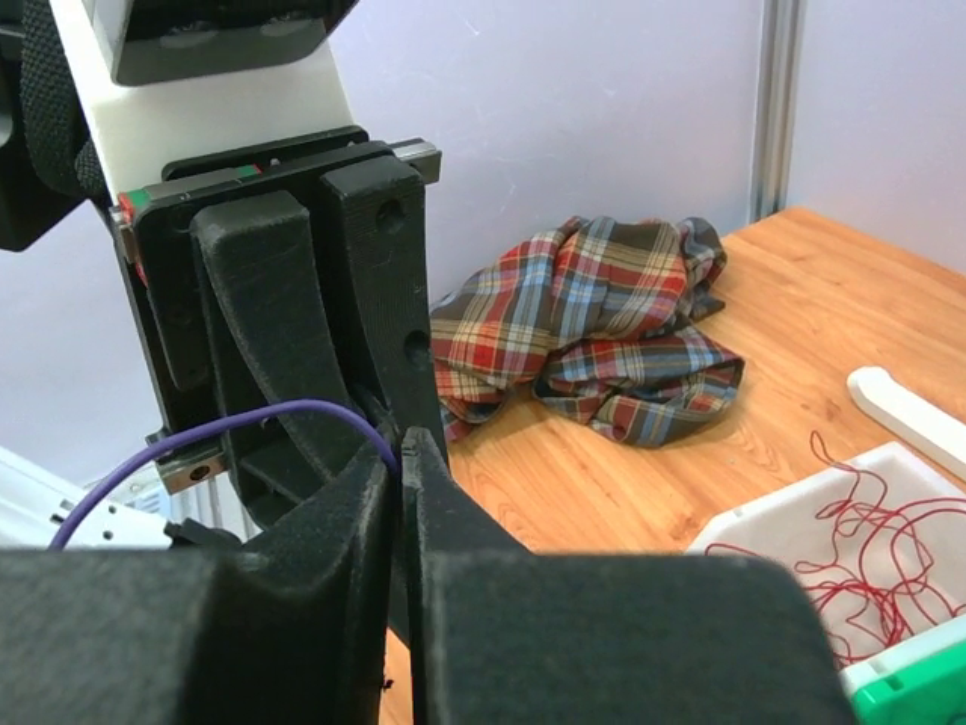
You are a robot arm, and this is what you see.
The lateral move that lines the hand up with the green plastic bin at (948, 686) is 27.8 centimeters to the right.
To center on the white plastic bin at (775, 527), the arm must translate right.
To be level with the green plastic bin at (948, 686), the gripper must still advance 0.7 centimeters.
